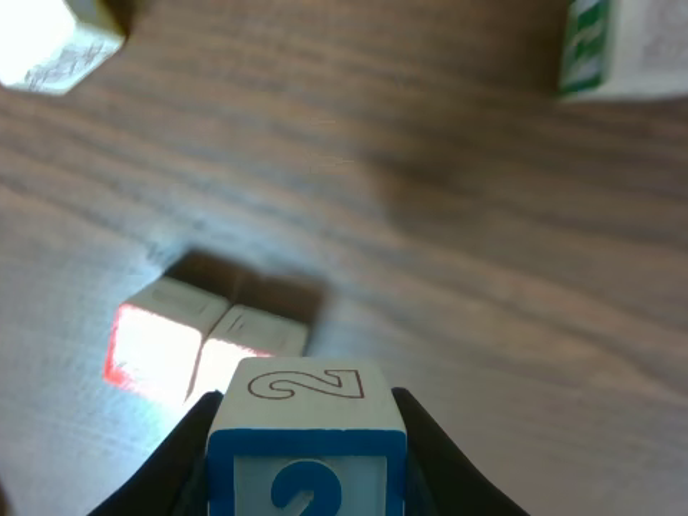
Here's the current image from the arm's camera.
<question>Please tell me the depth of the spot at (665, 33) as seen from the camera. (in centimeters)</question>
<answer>roughly 11.6cm</answer>
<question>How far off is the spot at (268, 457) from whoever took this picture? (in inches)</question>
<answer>roughly 2.6in</answer>
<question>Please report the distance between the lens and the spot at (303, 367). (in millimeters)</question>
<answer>roughly 90mm</answer>
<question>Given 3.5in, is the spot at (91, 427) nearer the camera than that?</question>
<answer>no</answer>
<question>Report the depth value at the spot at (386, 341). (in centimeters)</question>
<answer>roughly 17.2cm</answer>
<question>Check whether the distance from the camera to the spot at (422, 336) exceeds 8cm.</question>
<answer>yes</answer>
